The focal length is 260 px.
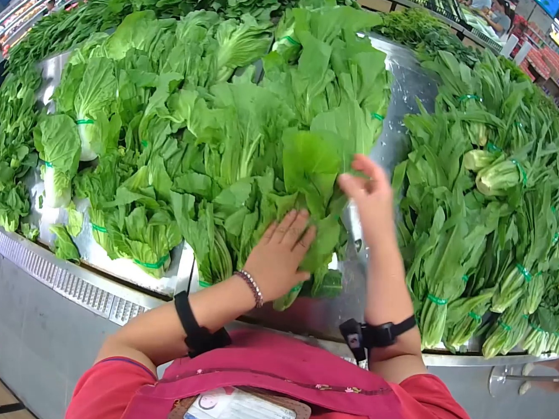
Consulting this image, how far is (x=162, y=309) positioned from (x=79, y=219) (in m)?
0.476

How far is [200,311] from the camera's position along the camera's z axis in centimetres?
30.7

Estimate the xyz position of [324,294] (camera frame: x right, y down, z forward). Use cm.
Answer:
(9.7, 17.7, 51.5)

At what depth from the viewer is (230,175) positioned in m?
0.419

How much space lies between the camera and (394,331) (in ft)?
1.084

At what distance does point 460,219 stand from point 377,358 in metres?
0.280

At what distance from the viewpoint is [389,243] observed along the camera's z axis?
13.63 inches

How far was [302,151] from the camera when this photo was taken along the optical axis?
38.2cm

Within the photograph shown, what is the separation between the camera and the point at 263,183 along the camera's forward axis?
41.1 centimetres

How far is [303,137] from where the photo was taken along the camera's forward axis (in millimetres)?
376

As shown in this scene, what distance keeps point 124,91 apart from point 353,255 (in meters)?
0.619

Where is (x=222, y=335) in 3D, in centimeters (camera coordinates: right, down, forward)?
(-8.8, 19.0, 35.2)

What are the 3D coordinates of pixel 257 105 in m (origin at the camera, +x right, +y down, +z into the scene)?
(-0.035, -0.174, 0.403)

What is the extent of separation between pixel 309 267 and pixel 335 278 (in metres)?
0.115

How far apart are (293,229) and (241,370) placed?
248 millimetres

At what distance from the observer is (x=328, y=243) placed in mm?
437

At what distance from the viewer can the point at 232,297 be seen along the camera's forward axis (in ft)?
1.065

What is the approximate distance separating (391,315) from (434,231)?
18.8 centimetres
